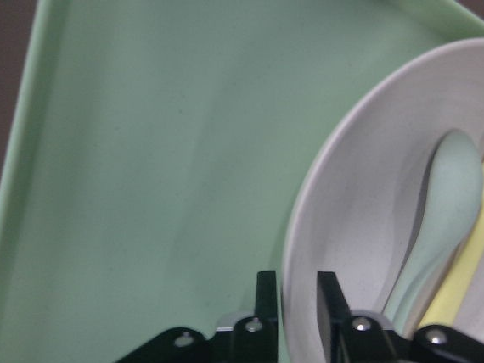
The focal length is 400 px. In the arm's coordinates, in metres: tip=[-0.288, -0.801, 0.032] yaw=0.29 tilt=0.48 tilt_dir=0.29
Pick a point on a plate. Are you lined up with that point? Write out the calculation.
Plate: at (357, 214)
Going straight down, the gripper lands at: (298, 298)
Gap right in the picture ≈ 0.041 m
Gap up in the picture ≈ 0.026 m
Picture right, in the arm's axes = (cos(yaw), sin(yaw)) = (cos(0.29), sin(0.29)) = (0.958, 0.286)
Picture up, in the arm's axes = (-sin(yaw), cos(yaw)) = (-0.286, 0.958)
Move = gap right × picture right + gap up × picture up = 0.041 × (0.958, 0.286) + 0.026 × (-0.286, 0.958) = (0.032, 0.037) m
Goal = tip + move = (-0.288, -0.801) + (0.032, 0.037) = (-0.256, -0.764) m
Distance to move = √(0.032² + 0.037²) = 0.049 m
Lined up (within 0.02 m)? 0.049 ≥ 0.02, so no
